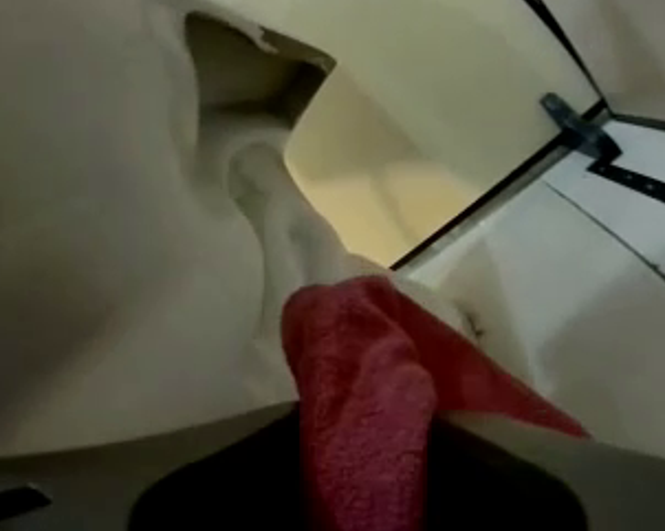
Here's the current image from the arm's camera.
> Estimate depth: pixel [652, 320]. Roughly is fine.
0.15 m
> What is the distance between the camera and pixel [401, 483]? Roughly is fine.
0.08 m
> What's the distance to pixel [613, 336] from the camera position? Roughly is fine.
0.17 m
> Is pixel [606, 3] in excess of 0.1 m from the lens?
yes
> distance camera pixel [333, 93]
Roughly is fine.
0.49 m
